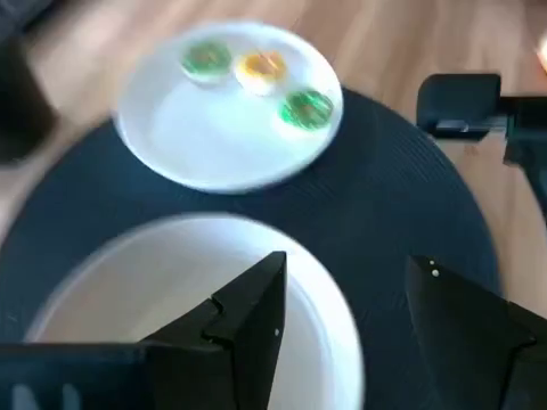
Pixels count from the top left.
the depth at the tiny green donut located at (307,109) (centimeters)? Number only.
33.1
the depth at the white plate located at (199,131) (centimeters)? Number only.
33.2
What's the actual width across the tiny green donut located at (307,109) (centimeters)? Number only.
4.5
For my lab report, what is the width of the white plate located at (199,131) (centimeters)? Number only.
19.3
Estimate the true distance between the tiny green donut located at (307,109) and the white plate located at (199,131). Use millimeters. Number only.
98
